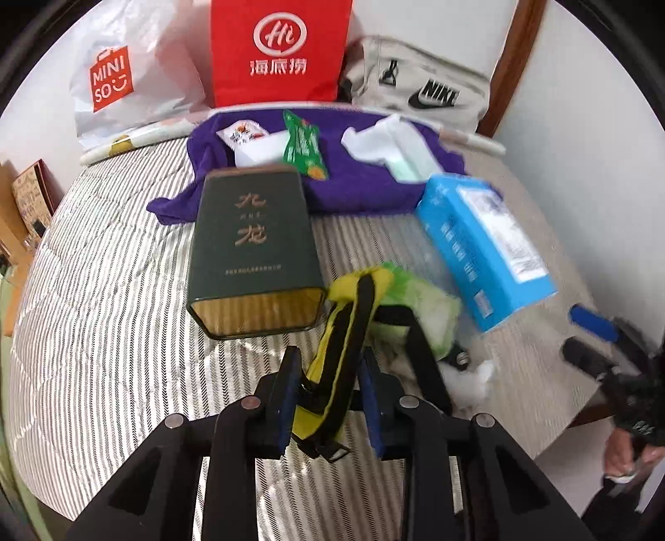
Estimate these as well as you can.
depth at the dark green tin box near <254, 250>: 14.2cm.
the spot at pixel <139, 251> camera distance: 20.3cm.
range the dark green tin box near <254, 250> to the spot at pixel <511, 227>: 24.4cm.
3D distance between the spot at pixel <283, 88> and the spot at pixel <139, 251>: 36.4cm.
camera-to-spot at pixel <511, 227> distance: 20.8cm.
the spot at pixel <283, 88> depth from viewpoint: 34.3cm.
the spot at pixel <293, 332> depth: 18.7cm.
